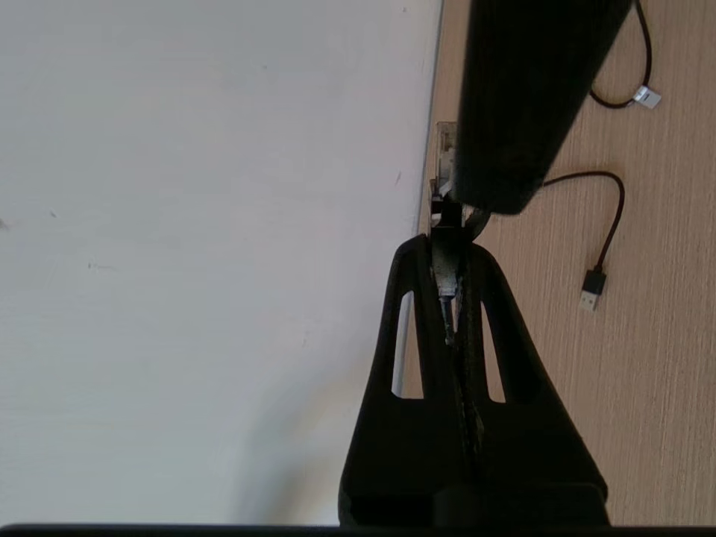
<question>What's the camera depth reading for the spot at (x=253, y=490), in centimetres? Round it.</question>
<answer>It's about 39 cm away.</answer>
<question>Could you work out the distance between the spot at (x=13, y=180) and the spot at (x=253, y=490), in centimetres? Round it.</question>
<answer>My estimate is 27 cm.</answer>
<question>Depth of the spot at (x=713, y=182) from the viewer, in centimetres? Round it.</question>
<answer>Somewhere near 30 cm.</answer>
